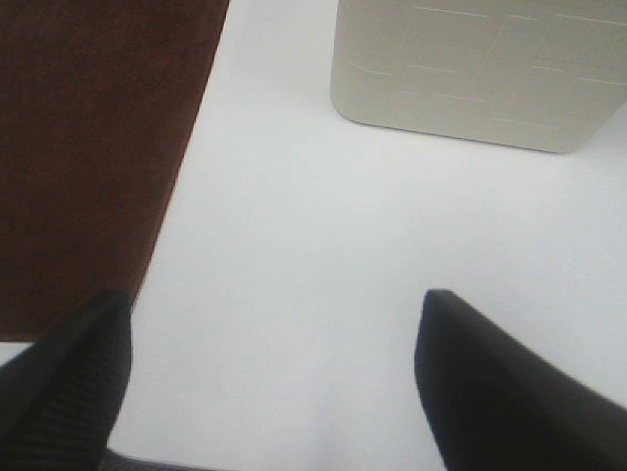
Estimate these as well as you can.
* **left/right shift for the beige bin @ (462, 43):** right 12.3 cm
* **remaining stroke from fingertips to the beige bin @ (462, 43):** 25.2 cm
